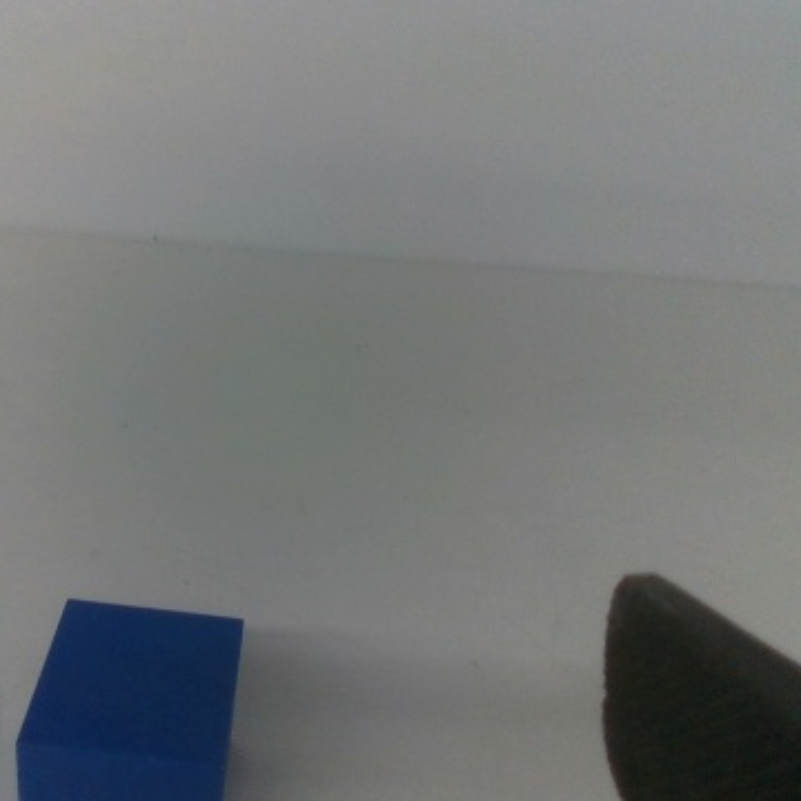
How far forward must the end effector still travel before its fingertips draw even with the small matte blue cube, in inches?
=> 4.0
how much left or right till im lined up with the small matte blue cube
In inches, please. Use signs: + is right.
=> -1.6
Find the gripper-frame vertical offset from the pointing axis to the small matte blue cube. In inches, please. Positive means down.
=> 3.9
